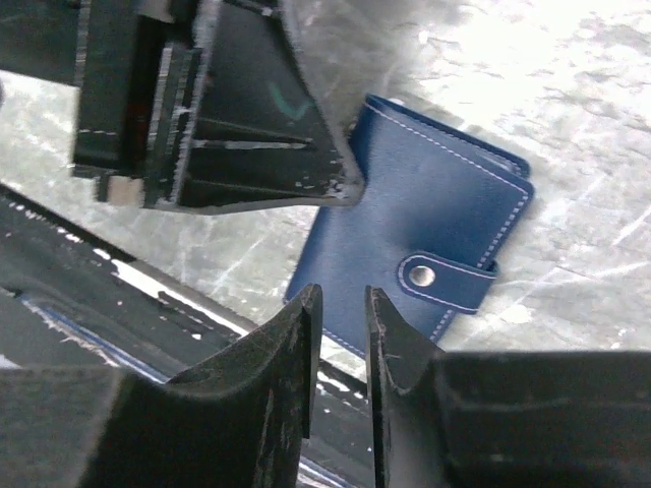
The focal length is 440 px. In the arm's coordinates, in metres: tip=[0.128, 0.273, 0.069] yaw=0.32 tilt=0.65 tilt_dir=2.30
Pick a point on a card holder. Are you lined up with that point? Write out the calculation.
Card holder: pixel (413, 243)
Spot straight below the gripper: (377, 257)
Gap right in the image ≈ 0.015 m
Gap up in the image ≈ 0.008 m
Image right, in the arm's axes = (cos(yaw), sin(yaw)) = (cos(0.32), sin(0.32)) = (0.949, 0.315)
Image up, in the arm's axes = (-sin(yaw), cos(yaw)) = (-0.315, 0.949)
Move = gap right × image right + gap up × image up = 0.015 × (0.949, 0.315) + 0.008 × (-0.315, 0.949) = (0.012, 0.012) m
Goal = tip + move = (0.128, 0.273) + (0.012, 0.012) = (0.140, 0.285) m
Length of the move = √(0.012² + 0.012²) = 0.017 m
Lined up (within 0.02 m)? 0.017 < 0.02, so yes
